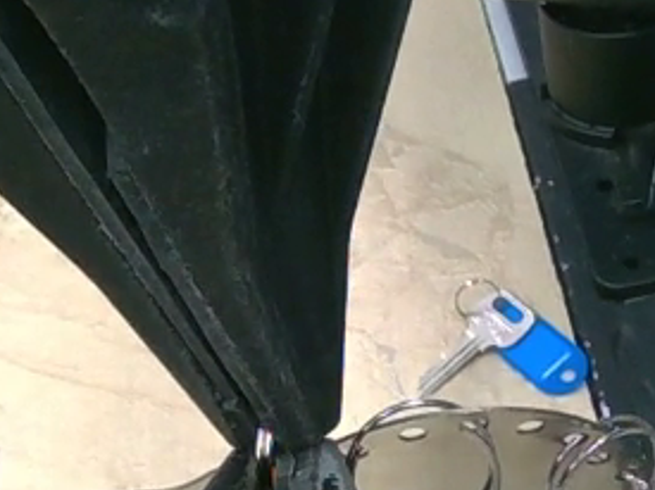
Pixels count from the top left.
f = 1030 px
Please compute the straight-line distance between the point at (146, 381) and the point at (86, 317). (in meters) Somewhere around 0.050 m.
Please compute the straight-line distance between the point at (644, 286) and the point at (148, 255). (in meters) Somewhere around 0.308 m.
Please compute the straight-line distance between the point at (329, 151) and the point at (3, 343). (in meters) Somewhere around 0.354 m.
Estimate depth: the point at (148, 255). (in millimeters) Its depth is about 107 mm.
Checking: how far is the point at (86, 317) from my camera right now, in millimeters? I'd say 450 mm.
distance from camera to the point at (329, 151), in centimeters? I'd estimate 13.4 cm.
